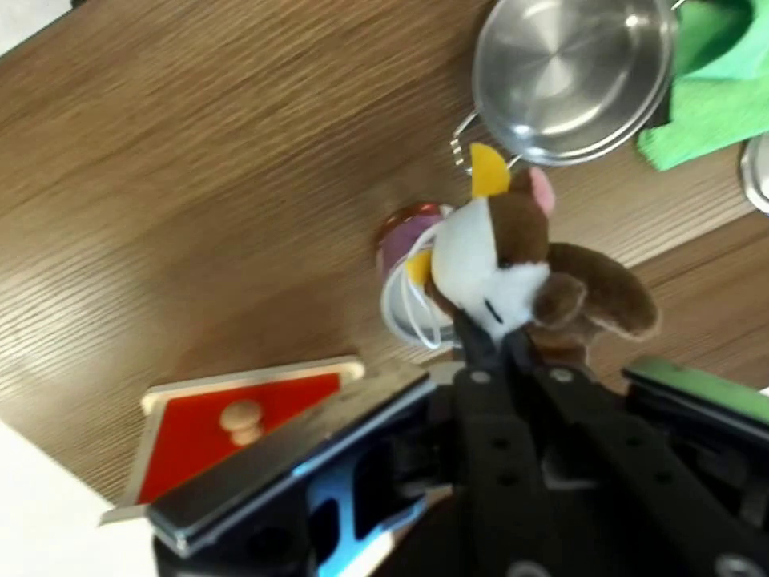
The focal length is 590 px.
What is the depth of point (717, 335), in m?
0.417
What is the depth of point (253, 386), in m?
0.385
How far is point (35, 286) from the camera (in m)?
0.347
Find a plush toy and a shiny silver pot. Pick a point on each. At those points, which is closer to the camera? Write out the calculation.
Plush toy: at (525, 281), depth ~ 14.9 cm
Shiny silver pot: at (574, 54), depth ~ 29.5 cm
Compare the depths: 14.9 < 29.5
Closer: plush toy
